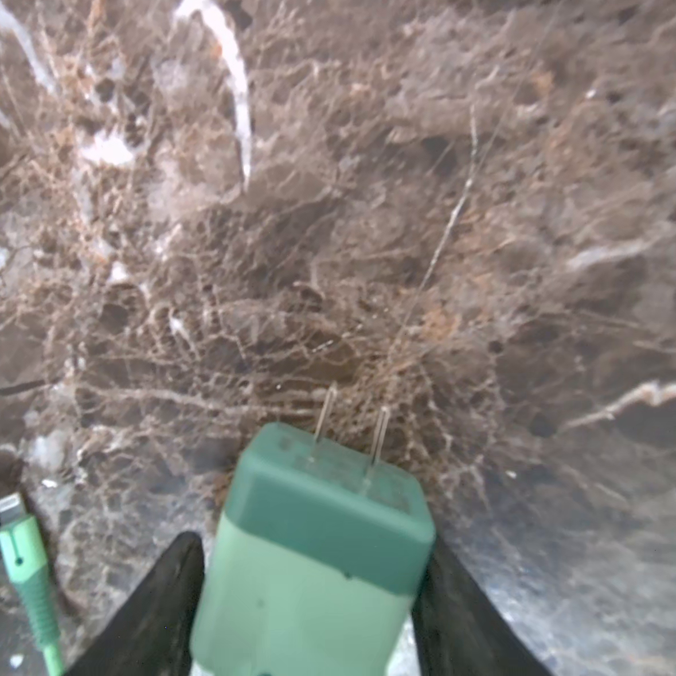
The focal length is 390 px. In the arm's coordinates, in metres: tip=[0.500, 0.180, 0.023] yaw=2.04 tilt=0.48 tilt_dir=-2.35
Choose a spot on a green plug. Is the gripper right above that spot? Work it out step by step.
Green plug: pixel (316, 554)
Where the gripper would land: (302, 548)
Offset right in the picture: about 0.005 m
Offset up in the picture: about 0.011 m
Picture right, in the arm's axes = (cos(yaw), sin(yaw)) = (cos(2.04), sin(2.04)) = (-0.452, 0.892)
Picture up, in the arm's axes = (-sin(yaw), cos(yaw)) = (-0.892, -0.452)
Move = offset right * picture right + offset up * picture up = 0.005 * (-0.452, 0.892) + 0.011 * (-0.892, -0.452) = (-0.012, -0.001) m
New position = tip + move = (0.500, 0.180) + (-0.012, -0.001) = (0.488, 0.179) m
Distance to move = sqrt((-0.012)^2 + (-0.001)^2) = 0.012 m
Lined up (within 0.02 m)? 0.012 < 0.02, so yes
